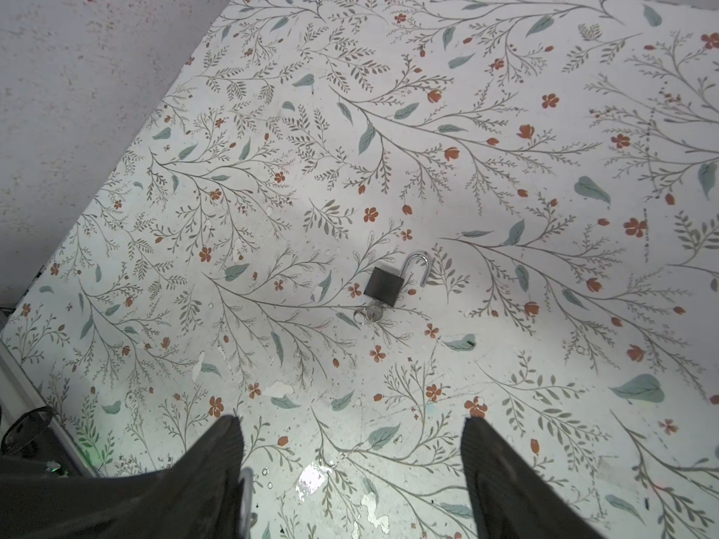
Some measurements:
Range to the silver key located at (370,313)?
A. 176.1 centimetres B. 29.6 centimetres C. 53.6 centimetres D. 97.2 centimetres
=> B. 29.6 centimetres
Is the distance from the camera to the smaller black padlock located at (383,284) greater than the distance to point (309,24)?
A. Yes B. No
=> B. No
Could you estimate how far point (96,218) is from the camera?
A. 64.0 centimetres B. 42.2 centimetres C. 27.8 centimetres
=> B. 42.2 centimetres
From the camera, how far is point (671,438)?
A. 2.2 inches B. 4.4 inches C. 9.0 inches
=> C. 9.0 inches
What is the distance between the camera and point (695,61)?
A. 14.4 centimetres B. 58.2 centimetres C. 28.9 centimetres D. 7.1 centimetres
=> C. 28.9 centimetres
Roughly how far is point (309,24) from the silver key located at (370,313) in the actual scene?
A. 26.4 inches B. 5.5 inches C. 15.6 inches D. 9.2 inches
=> C. 15.6 inches
